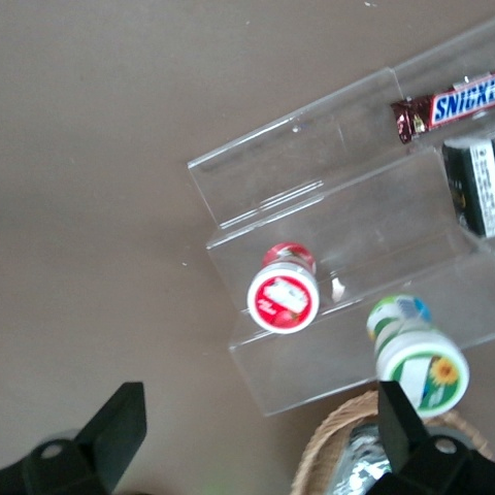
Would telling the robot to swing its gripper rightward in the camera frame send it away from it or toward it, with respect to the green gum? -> Toward it.
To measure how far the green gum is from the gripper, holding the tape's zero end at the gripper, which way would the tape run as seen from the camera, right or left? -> Right.
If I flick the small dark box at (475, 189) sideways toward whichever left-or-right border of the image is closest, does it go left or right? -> Right.
